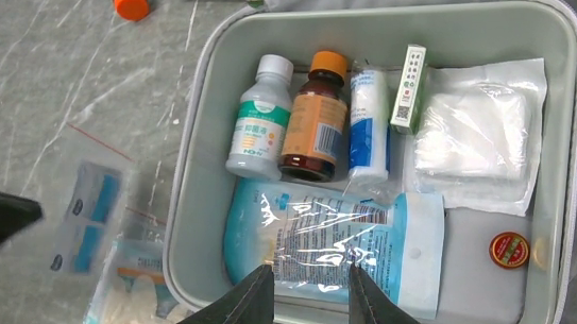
the white bottle at (260, 126) left or right of hand = left
gripper tip distance to the lid at (277, 65) = 24.3 cm
